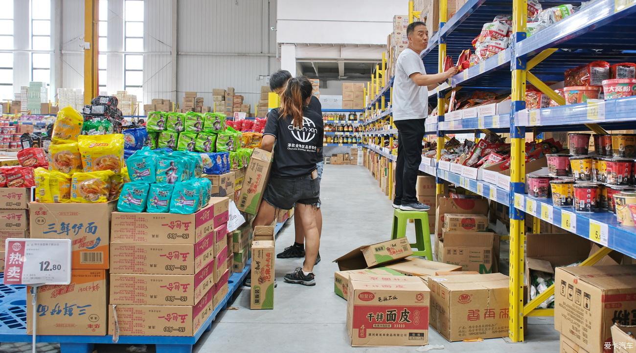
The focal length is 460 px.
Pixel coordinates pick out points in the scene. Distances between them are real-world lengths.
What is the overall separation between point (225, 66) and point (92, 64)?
1067cm

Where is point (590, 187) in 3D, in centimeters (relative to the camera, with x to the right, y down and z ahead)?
(112, 4, 189)

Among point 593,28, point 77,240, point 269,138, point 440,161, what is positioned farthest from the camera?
point 440,161

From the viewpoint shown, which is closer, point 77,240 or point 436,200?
point 77,240

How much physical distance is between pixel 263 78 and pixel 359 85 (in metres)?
6.60

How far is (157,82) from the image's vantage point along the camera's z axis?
21.7 metres

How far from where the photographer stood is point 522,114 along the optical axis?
2.35 meters

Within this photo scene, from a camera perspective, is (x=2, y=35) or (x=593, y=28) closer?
(x=593, y=28)

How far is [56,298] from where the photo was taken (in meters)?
2.21

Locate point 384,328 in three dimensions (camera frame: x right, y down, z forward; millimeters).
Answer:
(341, 783, 2367)

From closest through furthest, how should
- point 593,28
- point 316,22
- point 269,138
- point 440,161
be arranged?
point 593,28, point 269,138, point 440,161, point 316,22

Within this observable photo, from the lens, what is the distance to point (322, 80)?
76.1 ft

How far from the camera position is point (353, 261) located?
3.45m

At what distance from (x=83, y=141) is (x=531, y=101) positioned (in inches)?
93.8

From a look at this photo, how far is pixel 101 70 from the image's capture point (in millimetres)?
21641

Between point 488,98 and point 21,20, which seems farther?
point 21,20

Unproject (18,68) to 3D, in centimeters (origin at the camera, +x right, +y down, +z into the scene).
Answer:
(-1358, -491, 2088)

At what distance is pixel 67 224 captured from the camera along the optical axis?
7.20ft

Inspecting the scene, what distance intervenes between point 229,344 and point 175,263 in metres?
0.53

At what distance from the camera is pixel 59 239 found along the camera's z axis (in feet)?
7.14

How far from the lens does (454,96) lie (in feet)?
12.5

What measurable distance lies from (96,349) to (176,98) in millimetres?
20785

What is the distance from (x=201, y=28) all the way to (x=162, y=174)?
2092 cm
